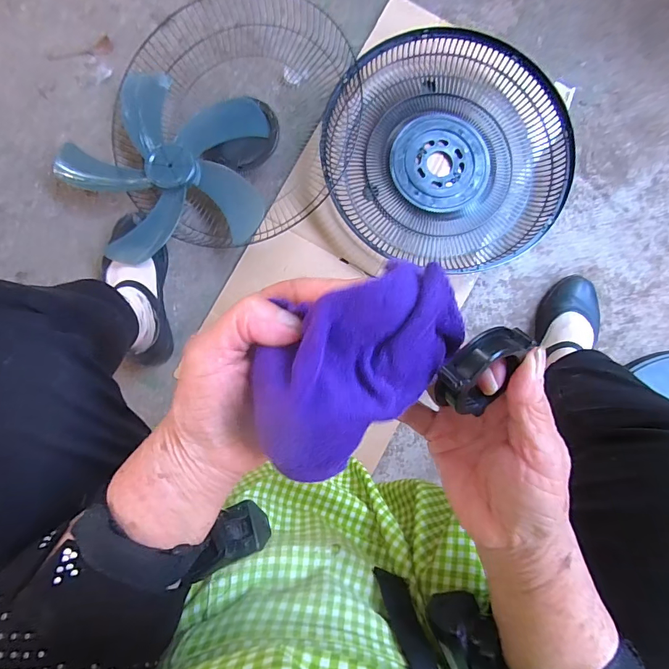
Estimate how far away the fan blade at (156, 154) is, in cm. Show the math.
Endpoints: (56, 177), (243, 177)
Physical size ~ 30.2 cm
Size in pixels = 243 - 56 = 187 px
Focal length ~ 380 px
Distance from the camera = focal length * physical size / size in pixels = 380 * 30.2 / 187 = 61.4 cm
